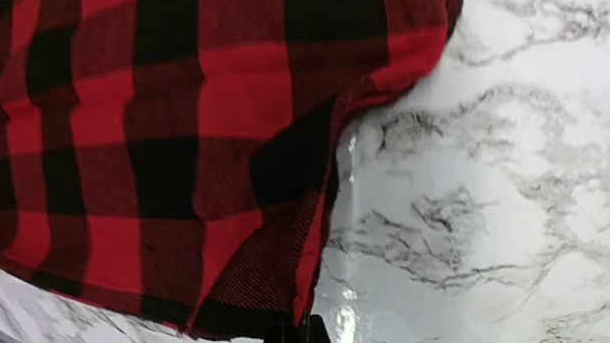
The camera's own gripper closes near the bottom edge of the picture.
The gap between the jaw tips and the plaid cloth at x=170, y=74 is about 4.5 in.
